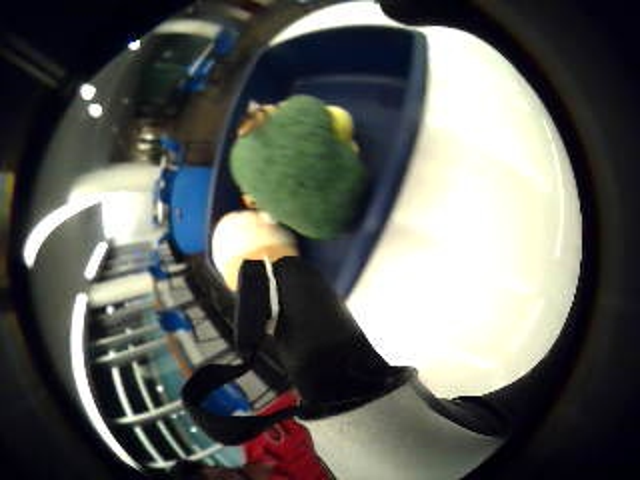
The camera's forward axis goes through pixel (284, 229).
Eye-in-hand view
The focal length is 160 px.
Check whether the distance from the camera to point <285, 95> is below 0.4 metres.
yes

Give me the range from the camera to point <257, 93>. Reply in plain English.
0.212 metres or so.

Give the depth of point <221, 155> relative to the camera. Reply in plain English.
Roughly 0.232 metres.

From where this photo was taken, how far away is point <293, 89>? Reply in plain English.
The depth is 0.238 metres.

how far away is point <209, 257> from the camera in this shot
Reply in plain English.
That's 0.284 metres.

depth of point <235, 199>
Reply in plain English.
0.279 metres or so.

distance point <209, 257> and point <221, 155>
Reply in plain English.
Estimated: 0.191 metres.

